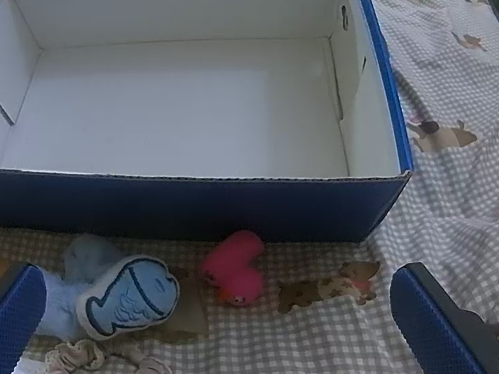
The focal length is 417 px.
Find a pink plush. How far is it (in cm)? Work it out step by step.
Pixel: (235, 268)
Opposite edges: (221, 243), (260, 297)
Size in pixels = sqrt((260 - 221)**2 + (297 - 243)**2) = 67 px
Physical size ~ 4.4 cm
Depth = focal length * physical size / size in pixels = 417 * 4.4 / 67 = 27.4 cm
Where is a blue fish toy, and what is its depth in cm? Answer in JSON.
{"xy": [130, 294], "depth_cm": 22.0}
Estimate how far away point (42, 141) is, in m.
0.374
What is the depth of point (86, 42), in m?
0.435
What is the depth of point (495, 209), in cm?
28.3
